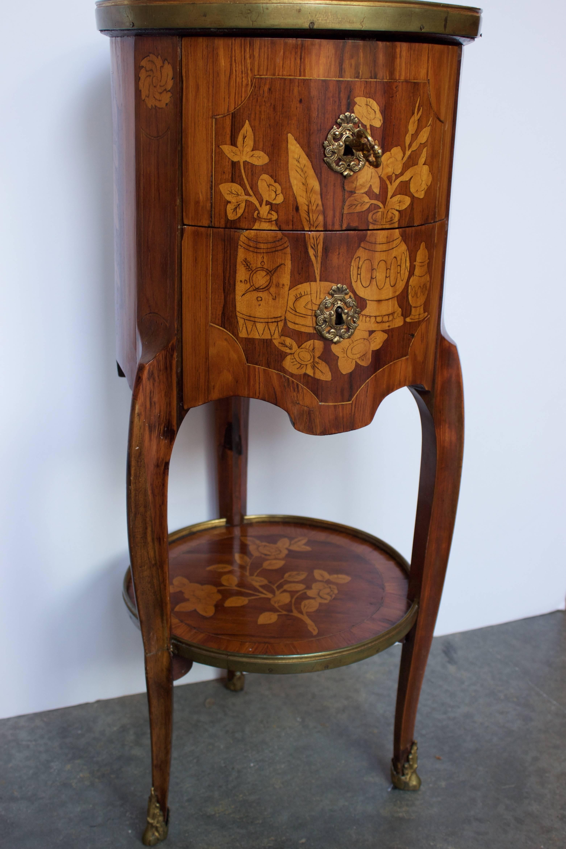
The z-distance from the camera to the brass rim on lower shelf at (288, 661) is 111.0 centimetres.
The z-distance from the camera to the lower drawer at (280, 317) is 101.8 centimetres.
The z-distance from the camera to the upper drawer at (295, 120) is 97.3 centimetres.
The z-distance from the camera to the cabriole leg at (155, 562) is 108.2 centimetres.
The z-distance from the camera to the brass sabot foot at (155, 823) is 118.7 centimetres.
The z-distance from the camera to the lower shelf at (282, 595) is 123.2 centimetres.
